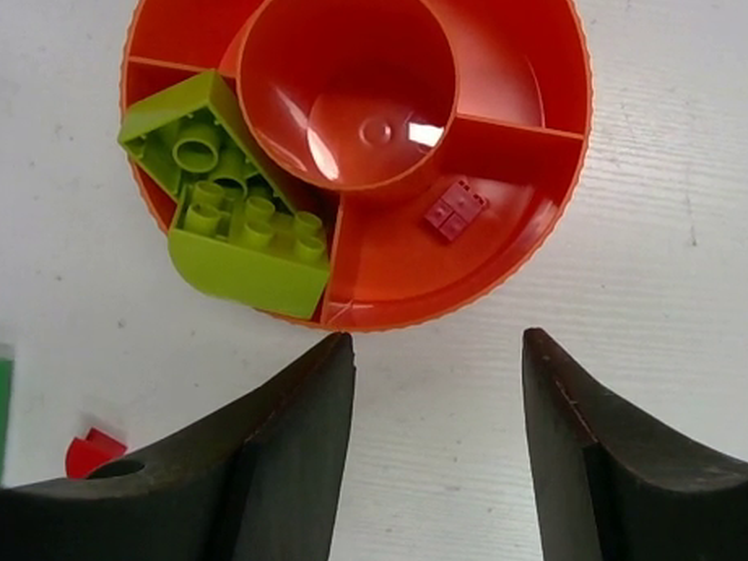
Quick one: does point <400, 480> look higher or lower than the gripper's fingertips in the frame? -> lower
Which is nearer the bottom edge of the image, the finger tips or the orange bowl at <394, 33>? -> the finger tips
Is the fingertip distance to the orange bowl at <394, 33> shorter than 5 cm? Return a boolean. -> false
